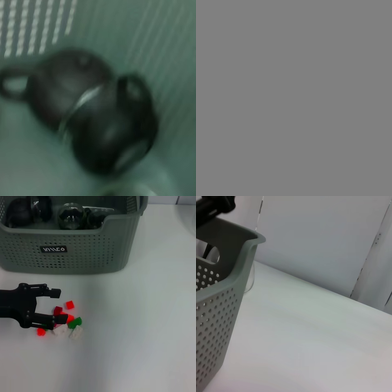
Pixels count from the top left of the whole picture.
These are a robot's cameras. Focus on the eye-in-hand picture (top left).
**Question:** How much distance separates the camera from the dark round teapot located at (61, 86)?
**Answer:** It's roughly 16.1 inches from the lens.

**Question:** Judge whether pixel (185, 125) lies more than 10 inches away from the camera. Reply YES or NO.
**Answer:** YES.

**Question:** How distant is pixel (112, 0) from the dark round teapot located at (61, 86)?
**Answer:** I get 3.2 inches.

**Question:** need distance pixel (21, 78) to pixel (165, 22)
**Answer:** About 5.8 inches.

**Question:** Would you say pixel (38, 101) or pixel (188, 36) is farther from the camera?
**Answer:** Pixel (38, 101) is more distant.

